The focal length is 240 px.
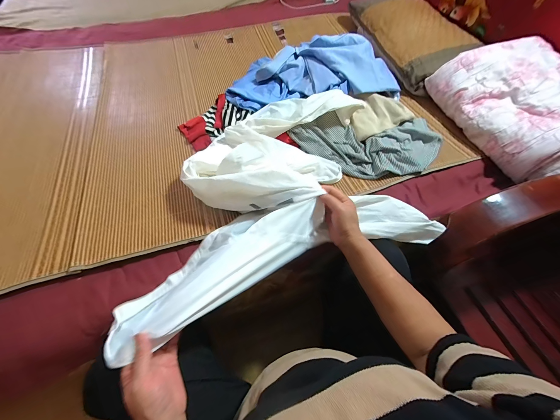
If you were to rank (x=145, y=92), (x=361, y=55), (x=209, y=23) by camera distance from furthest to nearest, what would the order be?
(x=209, y=23) → (x=145, y=92) → (x=361, y=55)

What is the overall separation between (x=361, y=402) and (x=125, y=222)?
538mm

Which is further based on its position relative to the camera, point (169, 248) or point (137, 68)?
point (137, 68)

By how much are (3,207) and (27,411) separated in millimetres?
636

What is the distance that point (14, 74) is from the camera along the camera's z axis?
0.765 meters

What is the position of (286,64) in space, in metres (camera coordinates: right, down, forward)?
(0.021, -0.452, 0.743)

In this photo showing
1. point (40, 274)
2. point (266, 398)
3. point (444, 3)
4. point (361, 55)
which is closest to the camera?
point (266, 398)

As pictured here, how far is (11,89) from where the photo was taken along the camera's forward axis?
0.723 meters

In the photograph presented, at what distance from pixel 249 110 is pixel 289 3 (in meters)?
0.916

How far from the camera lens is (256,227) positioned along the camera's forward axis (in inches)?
17.19

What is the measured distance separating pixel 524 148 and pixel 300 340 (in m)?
0.820

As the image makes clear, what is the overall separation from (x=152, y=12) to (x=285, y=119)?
125.7 centimetres

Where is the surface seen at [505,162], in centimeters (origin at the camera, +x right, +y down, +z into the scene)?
(55.0, -11.6, 58.4)

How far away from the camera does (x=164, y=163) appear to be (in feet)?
2.066

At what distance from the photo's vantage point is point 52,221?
504mm

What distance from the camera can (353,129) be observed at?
645 millimetres

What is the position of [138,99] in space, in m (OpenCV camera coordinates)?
(-0.455, -0.355, 0.770)

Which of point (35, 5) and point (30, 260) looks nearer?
point (30, 260)

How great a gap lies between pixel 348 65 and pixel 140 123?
63.4cm

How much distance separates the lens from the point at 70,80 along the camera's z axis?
79.6 cm

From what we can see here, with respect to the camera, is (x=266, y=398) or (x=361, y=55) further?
(x=361, y=55)

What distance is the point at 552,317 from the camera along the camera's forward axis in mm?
552

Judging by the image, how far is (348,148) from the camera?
2.054 feet
